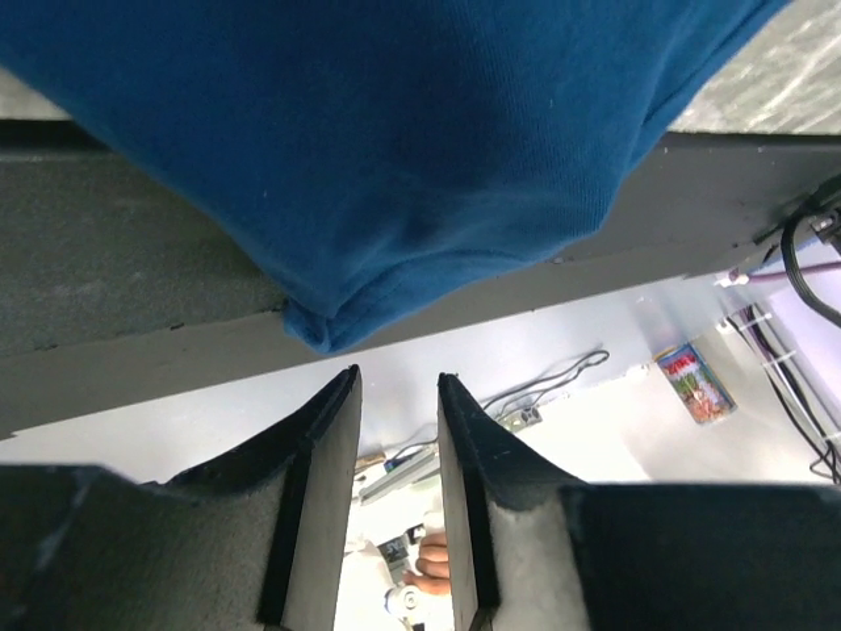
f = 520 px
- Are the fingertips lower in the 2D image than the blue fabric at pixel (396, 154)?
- Yes.
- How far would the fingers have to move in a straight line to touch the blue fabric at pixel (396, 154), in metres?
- Roughly 0.068 m.
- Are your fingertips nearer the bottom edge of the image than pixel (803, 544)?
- No.
